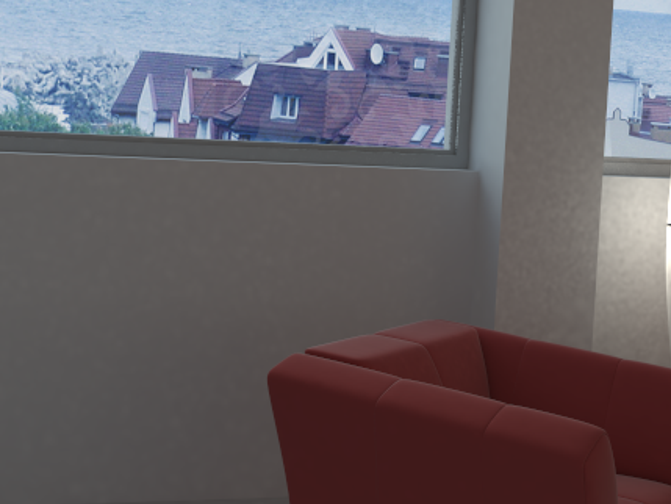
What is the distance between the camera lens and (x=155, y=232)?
4803 mm

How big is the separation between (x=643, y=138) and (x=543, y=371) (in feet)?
4.96

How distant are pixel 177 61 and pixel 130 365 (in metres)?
1.08

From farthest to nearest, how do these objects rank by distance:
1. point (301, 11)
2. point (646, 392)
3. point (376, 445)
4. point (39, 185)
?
point (301, 11) > point (39, 185) > point (646, 392) > point (376, 445)

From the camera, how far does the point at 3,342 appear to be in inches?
184

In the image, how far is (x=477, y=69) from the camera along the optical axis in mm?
5201

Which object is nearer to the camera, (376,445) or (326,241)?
(376,445)

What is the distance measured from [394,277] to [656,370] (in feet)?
3.82

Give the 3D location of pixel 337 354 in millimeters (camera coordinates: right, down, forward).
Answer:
(3, 283, 3912)

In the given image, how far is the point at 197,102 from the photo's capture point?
194 inches

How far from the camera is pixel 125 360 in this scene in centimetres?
483

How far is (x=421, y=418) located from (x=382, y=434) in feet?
0.42

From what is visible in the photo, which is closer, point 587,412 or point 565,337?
point 587,412

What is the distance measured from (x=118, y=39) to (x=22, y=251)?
0.81 metres

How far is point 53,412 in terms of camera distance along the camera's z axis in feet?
15.6

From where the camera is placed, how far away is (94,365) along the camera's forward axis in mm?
4792

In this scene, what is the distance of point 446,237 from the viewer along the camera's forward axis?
5171 millimetres

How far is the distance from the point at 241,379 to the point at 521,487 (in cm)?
171

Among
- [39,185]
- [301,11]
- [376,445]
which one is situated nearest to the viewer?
[376,445]

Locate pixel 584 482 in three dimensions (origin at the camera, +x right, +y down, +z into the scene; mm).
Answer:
(587, 543, 3376)

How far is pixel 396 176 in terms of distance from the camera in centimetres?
507

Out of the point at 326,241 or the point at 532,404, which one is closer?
the point at 532,404

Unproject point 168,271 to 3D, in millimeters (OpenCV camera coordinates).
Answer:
(-584, 67, 4835)
